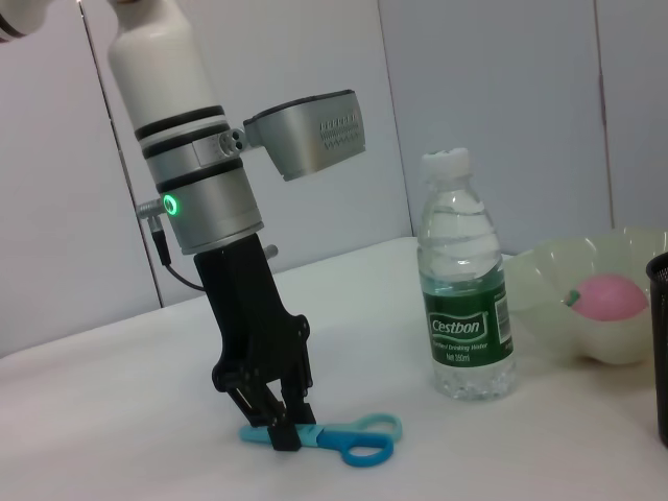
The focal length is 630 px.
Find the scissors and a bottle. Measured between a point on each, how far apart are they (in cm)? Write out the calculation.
Scissors: pixel (335, 437), depth ≈ 42.9 cm
Bottle: pixel (460, 260), depth ≈ 42.8 cm
Difference in the image plane ≈ 14.7 cm
Depth difference = 42.9 - 42.8 = 0.1 cm
Total distance = sqrt(difference in the image plane^2 + depth difference^2) = sqrt(14.7^2 + 0.1^2) = 14.7 cm
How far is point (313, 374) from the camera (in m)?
0.55
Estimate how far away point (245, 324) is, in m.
0.39
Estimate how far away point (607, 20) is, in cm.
57.1
